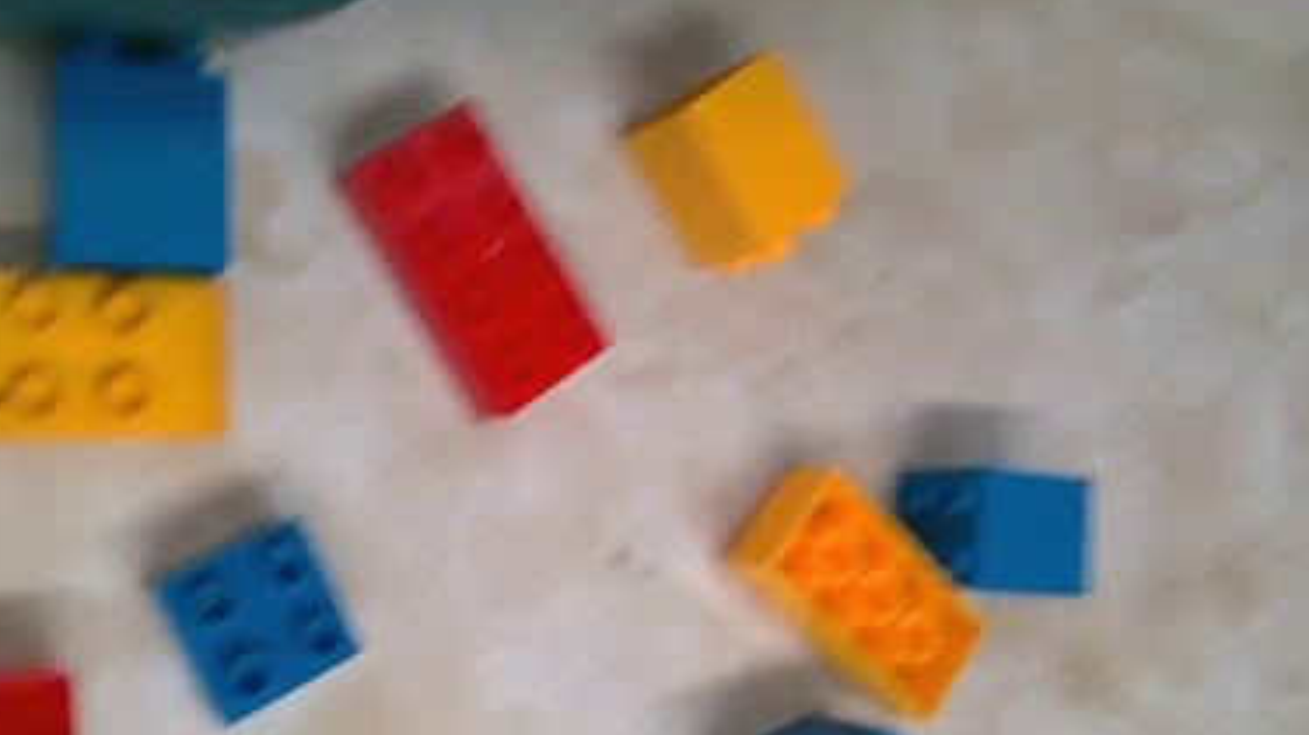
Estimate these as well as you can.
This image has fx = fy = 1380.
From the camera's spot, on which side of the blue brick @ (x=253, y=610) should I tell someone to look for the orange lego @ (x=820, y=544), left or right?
Right
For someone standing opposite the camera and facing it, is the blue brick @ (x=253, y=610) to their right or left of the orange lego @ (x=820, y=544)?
Right
